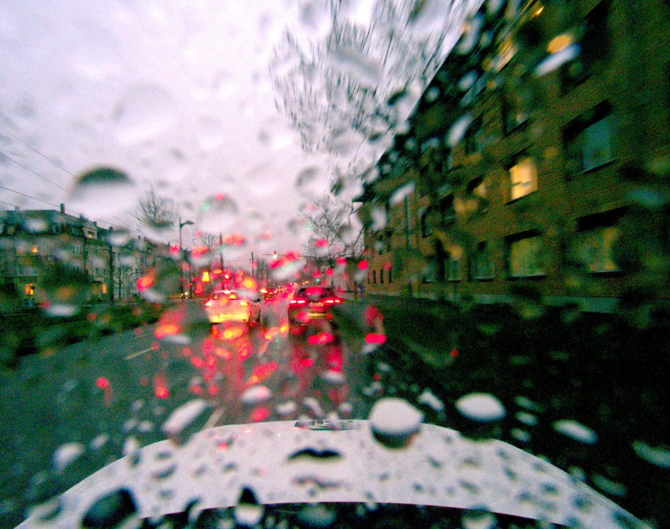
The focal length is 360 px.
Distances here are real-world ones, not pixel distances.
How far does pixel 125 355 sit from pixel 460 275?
1892 centimetres

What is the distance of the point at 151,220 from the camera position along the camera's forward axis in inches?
812

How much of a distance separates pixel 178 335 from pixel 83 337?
2830 mm

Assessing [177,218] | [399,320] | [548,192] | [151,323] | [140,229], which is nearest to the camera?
[399,320]

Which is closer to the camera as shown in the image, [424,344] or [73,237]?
[424,344]

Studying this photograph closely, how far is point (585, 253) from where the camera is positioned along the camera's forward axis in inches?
529

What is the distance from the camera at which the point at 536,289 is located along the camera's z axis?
15.6 metres

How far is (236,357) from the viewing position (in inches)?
494

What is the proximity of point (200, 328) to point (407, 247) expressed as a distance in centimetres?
2351

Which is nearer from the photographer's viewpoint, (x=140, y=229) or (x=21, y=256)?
(x=140, y=229)

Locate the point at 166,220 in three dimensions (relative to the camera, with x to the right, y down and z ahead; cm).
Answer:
(-1028, -263, 2145)

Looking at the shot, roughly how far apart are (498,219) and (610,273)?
6515 millimetres

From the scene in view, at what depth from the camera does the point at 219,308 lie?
12.7 m

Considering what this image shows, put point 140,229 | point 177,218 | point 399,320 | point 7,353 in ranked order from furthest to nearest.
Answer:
point 177,218 → point 140,229 → point 399,320 → point 7,353

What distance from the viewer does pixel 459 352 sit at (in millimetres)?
7042

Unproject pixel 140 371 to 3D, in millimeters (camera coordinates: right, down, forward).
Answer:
(-3682, 1998, 6506)

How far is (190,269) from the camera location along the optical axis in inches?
2638

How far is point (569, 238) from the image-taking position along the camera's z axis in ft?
46.4

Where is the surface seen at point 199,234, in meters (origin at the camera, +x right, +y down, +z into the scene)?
(-13.25, -2.87, 34.51)

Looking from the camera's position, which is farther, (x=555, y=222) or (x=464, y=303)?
(x=464, y=303)

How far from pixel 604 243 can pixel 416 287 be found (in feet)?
58.6

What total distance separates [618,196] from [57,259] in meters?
75.8

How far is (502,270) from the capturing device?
18.0m
